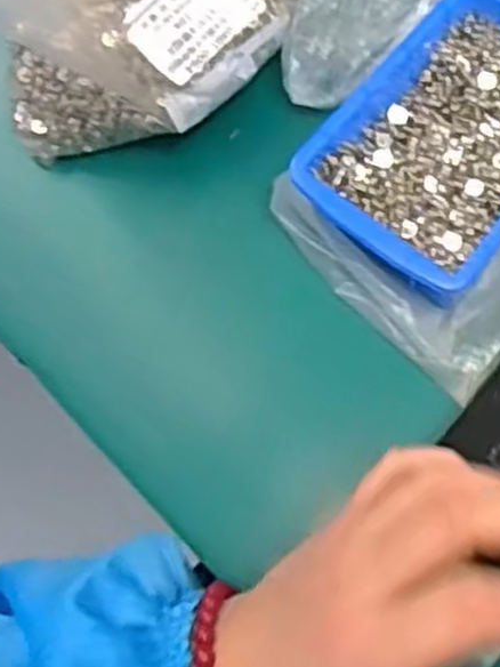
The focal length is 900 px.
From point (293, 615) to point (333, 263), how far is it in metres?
0.161

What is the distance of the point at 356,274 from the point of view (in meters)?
0.420

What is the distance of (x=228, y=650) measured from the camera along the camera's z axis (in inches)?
14.13

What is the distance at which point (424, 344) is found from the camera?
1.353 feet

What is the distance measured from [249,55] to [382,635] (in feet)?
0.859

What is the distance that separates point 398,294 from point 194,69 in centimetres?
14.2

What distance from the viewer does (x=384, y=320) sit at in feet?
1.377

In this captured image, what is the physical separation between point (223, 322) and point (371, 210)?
163mm

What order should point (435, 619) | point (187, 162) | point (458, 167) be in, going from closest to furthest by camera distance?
point (435, 619)
point (458, 167)
point (187, 162)

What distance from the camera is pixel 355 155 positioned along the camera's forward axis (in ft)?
1.366

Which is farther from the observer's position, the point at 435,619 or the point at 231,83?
the point at 231,83

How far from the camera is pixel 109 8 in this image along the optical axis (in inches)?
16.86

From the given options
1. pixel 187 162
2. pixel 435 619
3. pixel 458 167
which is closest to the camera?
pixel 435 619

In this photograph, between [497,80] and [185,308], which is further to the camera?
[185,308]

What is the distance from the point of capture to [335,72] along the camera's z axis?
443 mm

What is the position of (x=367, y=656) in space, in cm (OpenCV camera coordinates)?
(3.8, 10.0, 30.4)

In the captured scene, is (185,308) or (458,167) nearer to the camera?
(458,167)

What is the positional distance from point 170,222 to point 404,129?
15.7 cm

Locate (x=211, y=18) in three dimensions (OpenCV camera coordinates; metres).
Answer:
(-0.019, -0.148, 0.412)

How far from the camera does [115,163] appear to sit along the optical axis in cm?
49.4

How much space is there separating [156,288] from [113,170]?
0.247 feet

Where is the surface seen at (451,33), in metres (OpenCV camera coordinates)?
(0.100, -0.149, 0.427)

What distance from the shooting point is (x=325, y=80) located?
443mm
